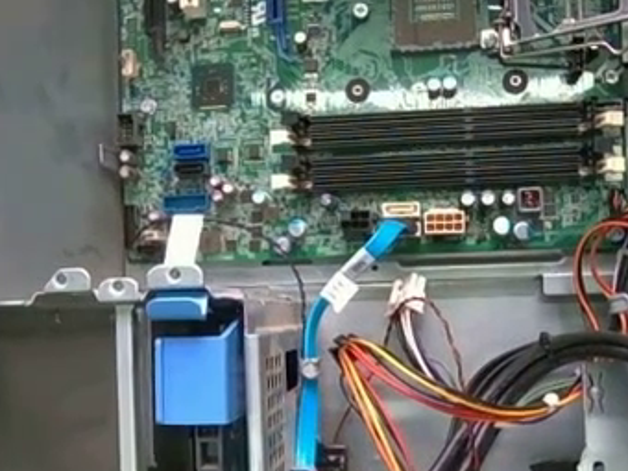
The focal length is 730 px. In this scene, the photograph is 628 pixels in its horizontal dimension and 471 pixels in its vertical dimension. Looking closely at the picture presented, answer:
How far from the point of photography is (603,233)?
1.046 feet

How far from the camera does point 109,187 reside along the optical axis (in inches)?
14.59

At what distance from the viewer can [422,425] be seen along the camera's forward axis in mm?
353

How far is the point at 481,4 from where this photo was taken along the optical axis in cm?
35.8

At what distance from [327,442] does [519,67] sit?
206 millimetres

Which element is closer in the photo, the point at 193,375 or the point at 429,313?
the point at 193,375

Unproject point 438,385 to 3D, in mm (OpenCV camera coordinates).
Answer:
(49, 59, 281)

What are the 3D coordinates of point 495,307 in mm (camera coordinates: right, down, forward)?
(89, 35, 353)

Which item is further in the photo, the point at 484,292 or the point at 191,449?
the point at 484,292

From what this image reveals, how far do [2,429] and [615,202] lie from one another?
0.892 ft

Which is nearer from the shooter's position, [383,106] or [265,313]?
[265,313]

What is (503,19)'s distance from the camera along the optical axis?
35.1cm

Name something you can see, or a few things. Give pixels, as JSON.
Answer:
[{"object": "blue cable", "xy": [309, 405]}]

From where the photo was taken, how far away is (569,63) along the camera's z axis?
1.140 ft

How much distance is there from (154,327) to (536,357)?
16.5 centimetres

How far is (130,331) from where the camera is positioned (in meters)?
0.226

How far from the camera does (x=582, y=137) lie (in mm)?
341

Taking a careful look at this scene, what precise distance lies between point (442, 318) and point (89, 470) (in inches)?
7.06
